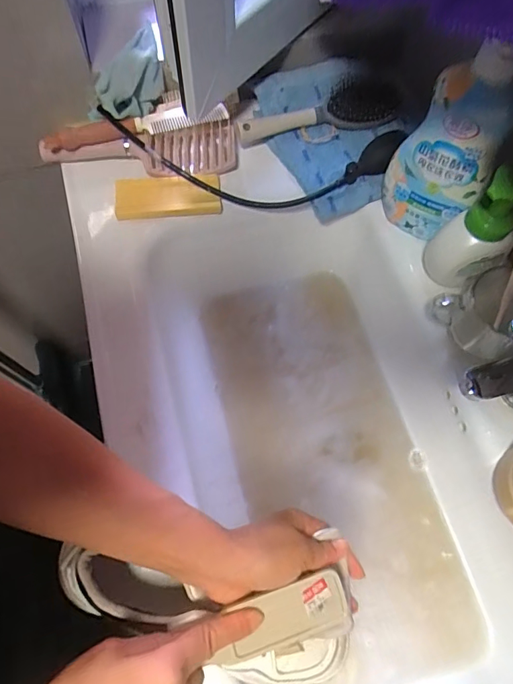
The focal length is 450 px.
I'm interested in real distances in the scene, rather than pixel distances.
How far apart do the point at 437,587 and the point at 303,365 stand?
304mm

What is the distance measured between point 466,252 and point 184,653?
17.60 inches

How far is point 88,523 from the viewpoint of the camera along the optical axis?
11.23 inches

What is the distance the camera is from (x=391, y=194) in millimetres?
563

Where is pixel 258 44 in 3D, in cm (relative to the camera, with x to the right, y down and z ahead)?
(0.3, -38.7, 58.6)

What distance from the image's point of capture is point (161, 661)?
264 mm

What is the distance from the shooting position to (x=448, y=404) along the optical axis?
1.727ft

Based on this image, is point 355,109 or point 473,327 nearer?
point 473,327

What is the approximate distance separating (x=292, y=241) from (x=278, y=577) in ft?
1.53

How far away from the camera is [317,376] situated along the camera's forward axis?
2.006ft

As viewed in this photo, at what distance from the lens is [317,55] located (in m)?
0.67

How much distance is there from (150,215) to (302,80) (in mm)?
299

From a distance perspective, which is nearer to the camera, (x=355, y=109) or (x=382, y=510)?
(x=382, y=510)

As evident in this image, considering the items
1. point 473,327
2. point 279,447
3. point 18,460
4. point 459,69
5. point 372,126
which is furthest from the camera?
point 372,126

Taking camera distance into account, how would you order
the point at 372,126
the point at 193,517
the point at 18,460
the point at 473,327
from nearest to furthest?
the point at 18,460
the point at 193,517
the point at 473,327
the point at 372,126

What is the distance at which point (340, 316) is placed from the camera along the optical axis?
0.64 metres

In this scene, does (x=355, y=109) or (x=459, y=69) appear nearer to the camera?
(x=459, y=69)

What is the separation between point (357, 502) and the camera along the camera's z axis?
550 mm

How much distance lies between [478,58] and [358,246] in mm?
278

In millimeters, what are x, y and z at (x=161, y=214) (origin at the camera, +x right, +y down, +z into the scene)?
(-127, -170, 601)

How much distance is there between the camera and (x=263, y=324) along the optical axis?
2.110ft

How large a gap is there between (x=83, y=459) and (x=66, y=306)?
101.6cm

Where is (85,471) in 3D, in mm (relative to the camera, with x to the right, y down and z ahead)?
(-109, 82, 287)
